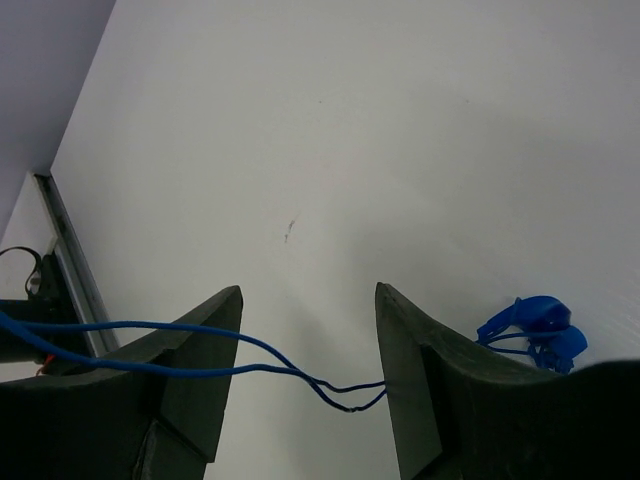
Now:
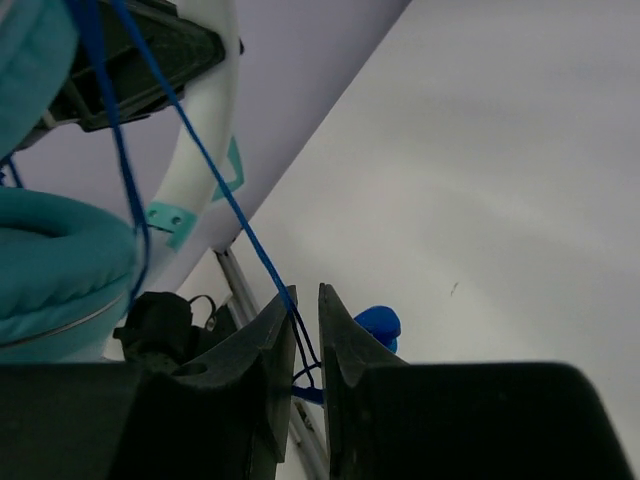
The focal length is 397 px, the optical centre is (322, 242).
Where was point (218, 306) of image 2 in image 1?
[42, 256]
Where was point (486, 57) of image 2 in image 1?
out of view
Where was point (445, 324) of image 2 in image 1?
[280, 283]
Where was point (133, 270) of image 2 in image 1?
moved
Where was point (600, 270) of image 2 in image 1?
[485, 193]
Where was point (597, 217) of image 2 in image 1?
[484, 96]
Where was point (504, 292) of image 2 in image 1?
[352, 233]
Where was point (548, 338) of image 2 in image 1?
hidden
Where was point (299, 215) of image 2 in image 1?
[116, 120]
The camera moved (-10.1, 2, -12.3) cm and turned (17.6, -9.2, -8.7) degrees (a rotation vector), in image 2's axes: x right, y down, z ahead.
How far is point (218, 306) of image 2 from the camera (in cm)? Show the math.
Same point in image 1: (42, 256)
Lens distortion: small
Without the rotation = (42, 256) rotated by (-17.6, 9.2, 8.7) degrees = (111, 339)
Disparity in x = 111 - 218 = -107 px
Pixels from centre = 111 - 322 = -211 px
Depth = (focal length * move right - pixels from centre * move ahead) / disparity = (397 * (-10.1) - (-211) * (-12.3)) / (-107) = (-4009.7 - 2595.3) / (-107) = -6605 / (-107) = 61.7 cm
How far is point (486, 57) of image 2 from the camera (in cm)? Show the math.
Same point in image 1: out of view, so can't triangulate
Depth ≈ 45.5 cm
